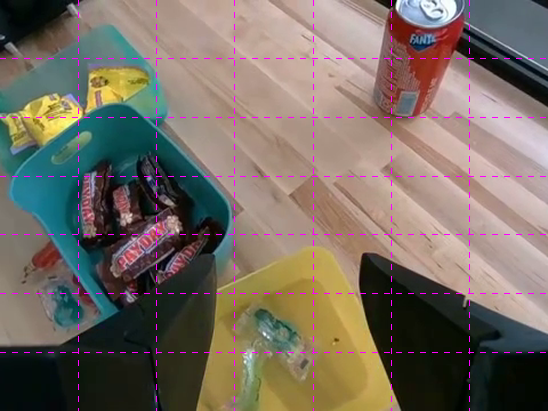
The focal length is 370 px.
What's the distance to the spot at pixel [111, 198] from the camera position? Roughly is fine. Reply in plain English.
The spot at pixel [111, 198] sits about 39cm away.
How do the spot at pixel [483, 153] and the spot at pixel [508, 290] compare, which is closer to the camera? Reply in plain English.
Looks like the spot at pixel [508, 290].
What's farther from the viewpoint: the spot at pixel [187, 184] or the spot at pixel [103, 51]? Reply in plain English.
the spot at pixel [103, 51]
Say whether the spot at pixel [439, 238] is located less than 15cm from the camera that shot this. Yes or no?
no
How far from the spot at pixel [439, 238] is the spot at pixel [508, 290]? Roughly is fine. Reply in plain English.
Close to 7cm.
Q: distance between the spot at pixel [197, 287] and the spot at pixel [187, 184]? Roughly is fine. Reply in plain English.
approx 31cm
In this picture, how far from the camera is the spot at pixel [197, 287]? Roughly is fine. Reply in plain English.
Depth: 8cm.
